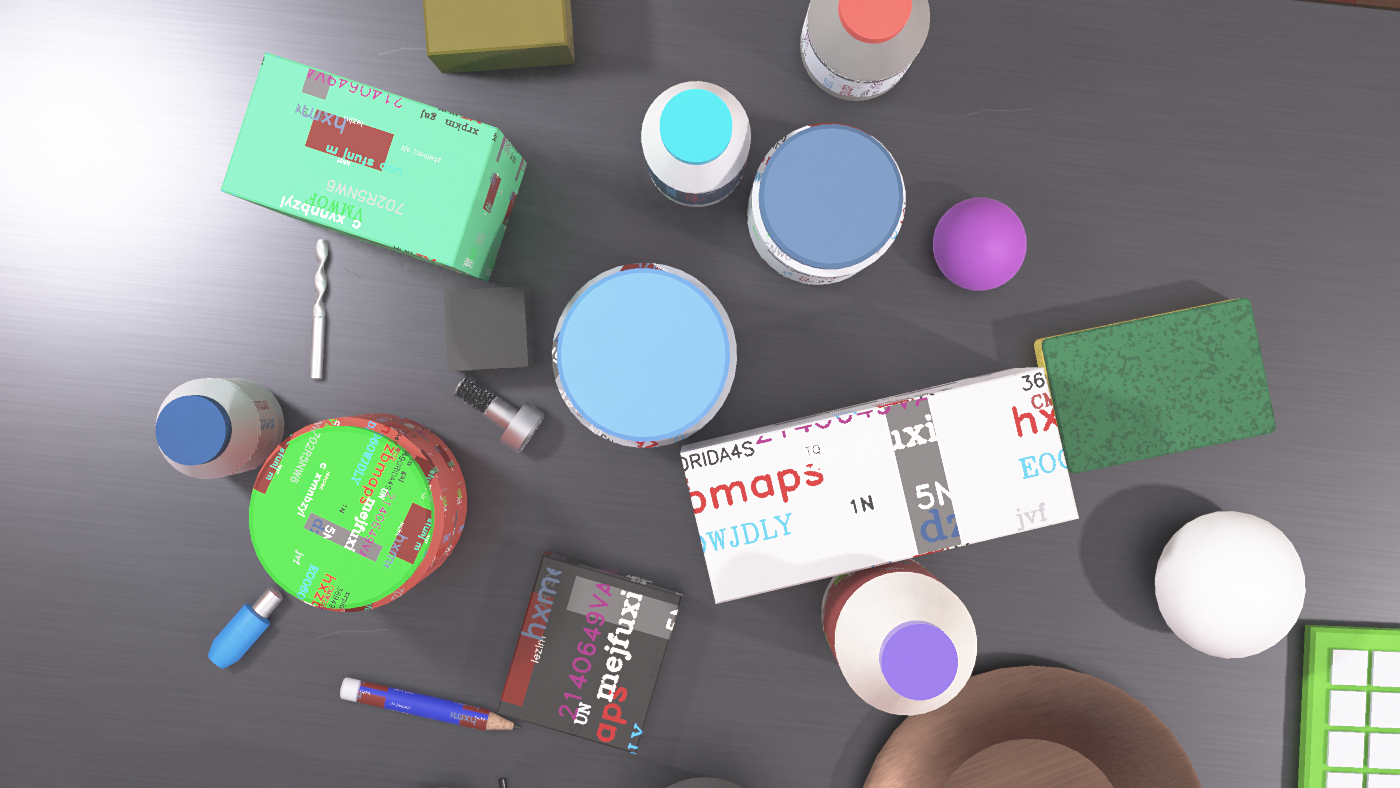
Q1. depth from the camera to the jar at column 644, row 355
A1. approx. 0.953 m

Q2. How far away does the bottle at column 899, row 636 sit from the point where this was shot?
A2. approx. 0.878 m

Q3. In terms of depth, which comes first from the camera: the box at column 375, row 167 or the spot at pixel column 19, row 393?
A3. the box at column 375, row 167

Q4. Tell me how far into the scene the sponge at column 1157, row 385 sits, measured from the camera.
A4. approx. 1.024 m

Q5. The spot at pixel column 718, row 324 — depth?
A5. approx. 0.953 m

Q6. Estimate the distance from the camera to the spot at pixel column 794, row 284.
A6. approx. 1.053 m

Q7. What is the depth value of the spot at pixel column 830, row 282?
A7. approx. 1.027 m

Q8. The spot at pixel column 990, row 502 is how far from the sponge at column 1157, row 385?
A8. approx. 0.119 m

